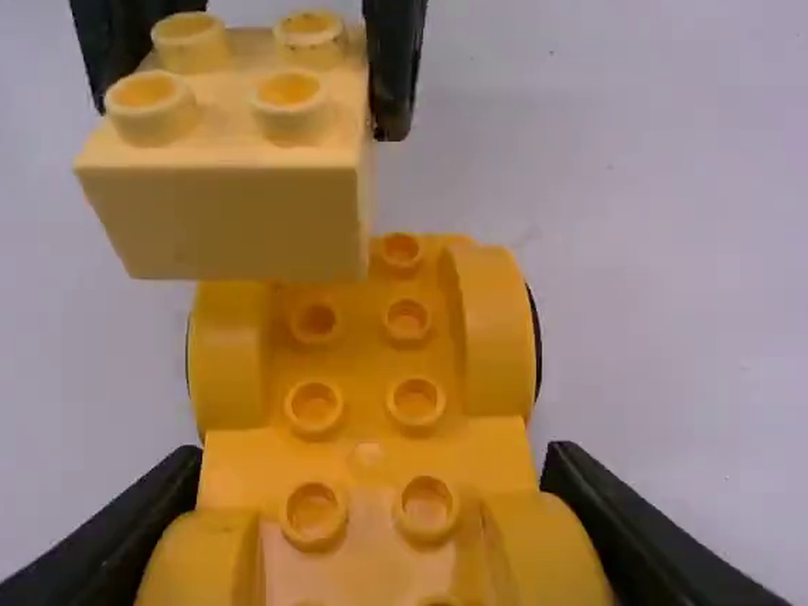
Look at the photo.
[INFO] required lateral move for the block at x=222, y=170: left
